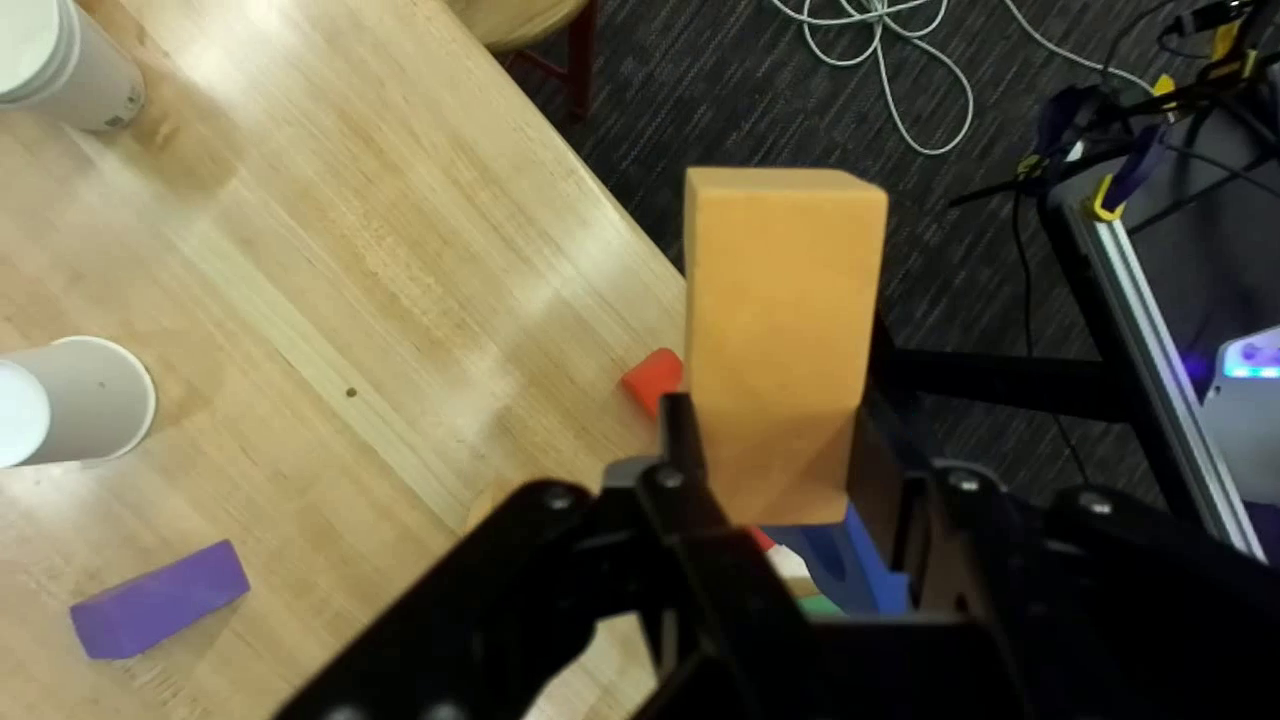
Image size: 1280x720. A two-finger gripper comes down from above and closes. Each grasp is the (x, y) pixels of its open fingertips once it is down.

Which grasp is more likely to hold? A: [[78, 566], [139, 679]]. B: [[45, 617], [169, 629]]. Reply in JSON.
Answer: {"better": "A", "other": "finger_hits_object"}

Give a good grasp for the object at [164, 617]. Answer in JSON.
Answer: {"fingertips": [[124, 565], [165, 650]]}

